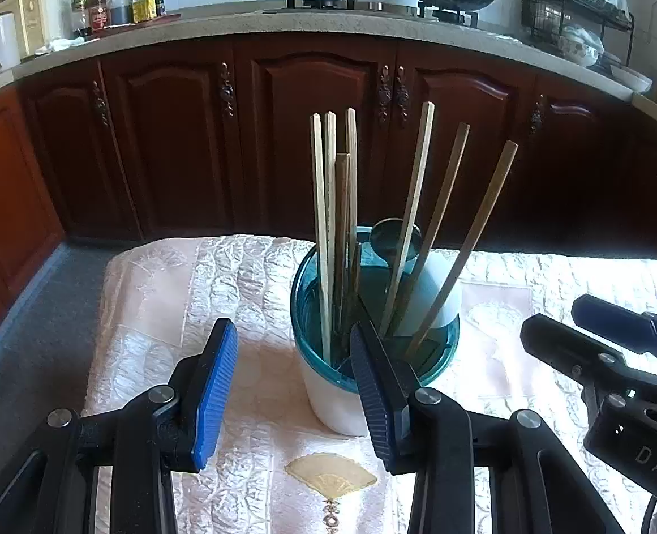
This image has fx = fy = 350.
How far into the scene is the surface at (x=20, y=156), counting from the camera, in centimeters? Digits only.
76.5

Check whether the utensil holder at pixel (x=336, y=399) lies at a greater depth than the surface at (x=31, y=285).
no

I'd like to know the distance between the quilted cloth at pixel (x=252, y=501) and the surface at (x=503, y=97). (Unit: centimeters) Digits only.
98.2

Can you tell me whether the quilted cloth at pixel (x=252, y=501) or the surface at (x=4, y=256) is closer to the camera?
quilted cloth at pixel (x=252, y=501)

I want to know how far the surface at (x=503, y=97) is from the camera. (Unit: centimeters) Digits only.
76.7

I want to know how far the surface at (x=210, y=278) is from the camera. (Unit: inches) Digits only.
13.9

